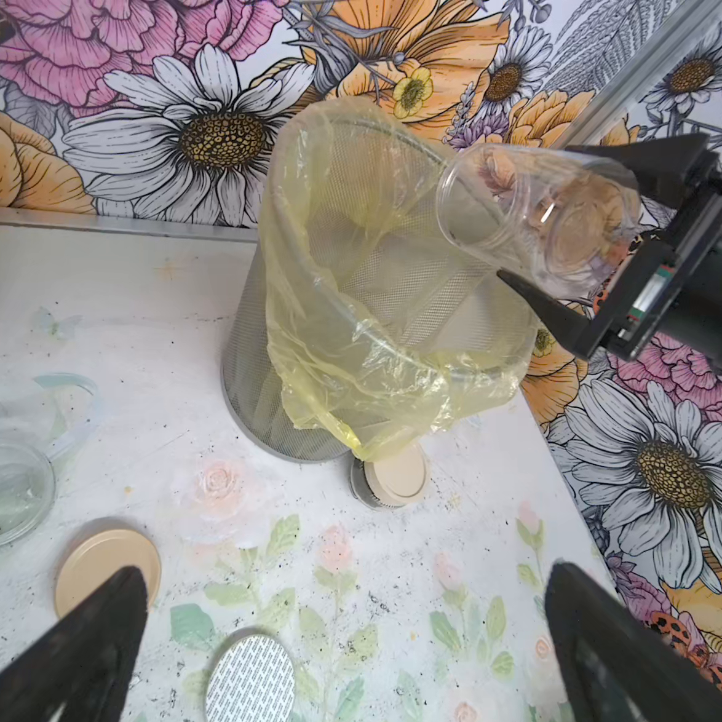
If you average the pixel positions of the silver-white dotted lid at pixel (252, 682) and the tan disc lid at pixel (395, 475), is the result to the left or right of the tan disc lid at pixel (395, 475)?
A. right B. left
B.
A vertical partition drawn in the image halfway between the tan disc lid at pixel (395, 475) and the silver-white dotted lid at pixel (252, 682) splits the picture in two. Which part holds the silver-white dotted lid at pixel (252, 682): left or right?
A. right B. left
B.
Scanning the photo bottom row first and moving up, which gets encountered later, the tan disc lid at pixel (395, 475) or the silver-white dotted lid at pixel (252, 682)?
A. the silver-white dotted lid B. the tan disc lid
B.
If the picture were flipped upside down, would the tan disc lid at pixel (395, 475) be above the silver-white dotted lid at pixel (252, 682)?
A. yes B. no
B.
